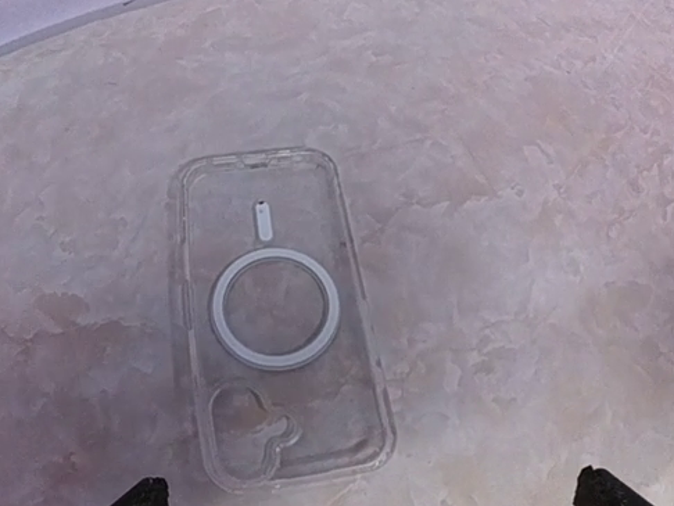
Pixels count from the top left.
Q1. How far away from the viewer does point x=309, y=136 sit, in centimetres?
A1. About 25.4 cm.

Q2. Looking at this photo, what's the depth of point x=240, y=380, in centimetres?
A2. About 19.5 cm.

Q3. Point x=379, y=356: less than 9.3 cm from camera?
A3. No.

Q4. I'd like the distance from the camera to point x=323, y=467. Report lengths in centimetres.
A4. About 18.3 cm.

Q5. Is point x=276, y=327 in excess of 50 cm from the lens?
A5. No.

